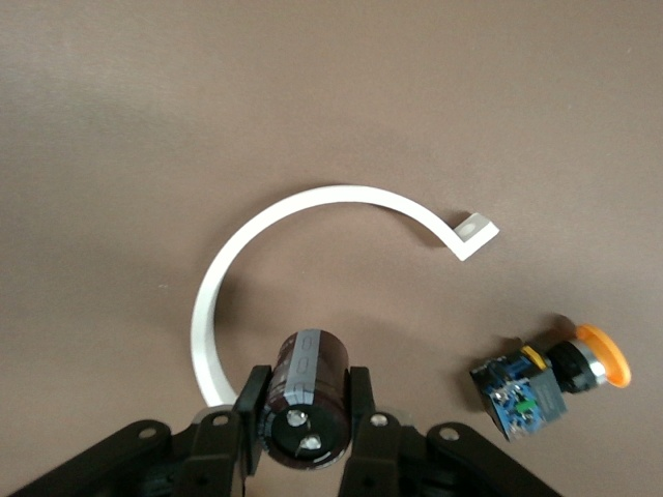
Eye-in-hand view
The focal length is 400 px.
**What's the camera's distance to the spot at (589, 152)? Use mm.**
approx. 227 mm

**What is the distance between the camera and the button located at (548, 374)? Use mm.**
approx. 218 mm

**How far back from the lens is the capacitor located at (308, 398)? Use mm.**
approx. 120 mm

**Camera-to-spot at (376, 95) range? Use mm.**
approx. 210 mm

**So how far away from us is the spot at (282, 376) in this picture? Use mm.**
approx. 133 mm

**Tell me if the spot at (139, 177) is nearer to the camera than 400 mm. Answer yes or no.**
yes

